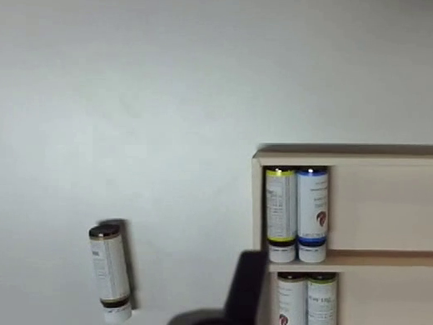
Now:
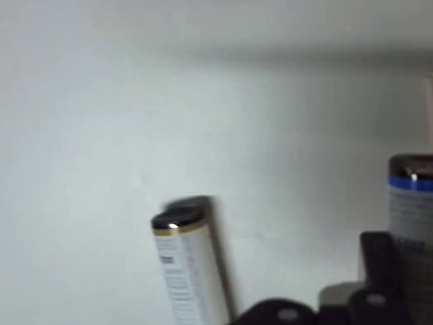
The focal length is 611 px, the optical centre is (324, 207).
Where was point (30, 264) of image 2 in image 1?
[17, 249]
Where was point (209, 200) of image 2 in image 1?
[123, 221]
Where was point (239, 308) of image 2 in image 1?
[136, 283]
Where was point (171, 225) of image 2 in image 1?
[99, 234]
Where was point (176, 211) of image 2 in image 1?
[104, 226]
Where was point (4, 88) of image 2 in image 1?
[10, 150]
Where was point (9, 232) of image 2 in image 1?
[6, 229]
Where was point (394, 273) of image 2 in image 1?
on the gripper
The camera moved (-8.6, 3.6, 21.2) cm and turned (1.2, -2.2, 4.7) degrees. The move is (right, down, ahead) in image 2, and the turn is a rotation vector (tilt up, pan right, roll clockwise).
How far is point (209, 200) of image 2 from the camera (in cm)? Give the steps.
Same point in image 1: (123, 221)
Lens distortion: small
Without the rotation = (123, 221) rotated by (-1.2, 2.2, -4.7) degrees = (151, 249)
Disparity in x = 151 - 209 = -58 px
Pixels from centre = 151 - 324 = -173 px
Depth = (focal length × move right - pixels from centre × move ahead) / disparity = (611 × (-8.6) - (-173) × 21.2) / (-58) = (-5254.6 - (-3667.6)) / (-58) = -1587 / (-58) = 27.4 cm
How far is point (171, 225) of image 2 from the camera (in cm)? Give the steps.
Same point in image 1: (99, 234)
Lens distortion: small
Without the rotation = (99, 234) rotated by (-1.2, 2.2, -4.7) degrees = (128, 264)
Disparity in x = 128 - 171 = -43 px
Pixels from centre = 128 - 324 = -196 px
Depth = (focal length × move right - pixels from centre × move ahead) / disparity = (611 × (-8.6) - (-196) × 21.2) / (-43) = (-5254.6 - (-4155.2)) / (-43) = -1099.4 / (-43) = 25.6 cm
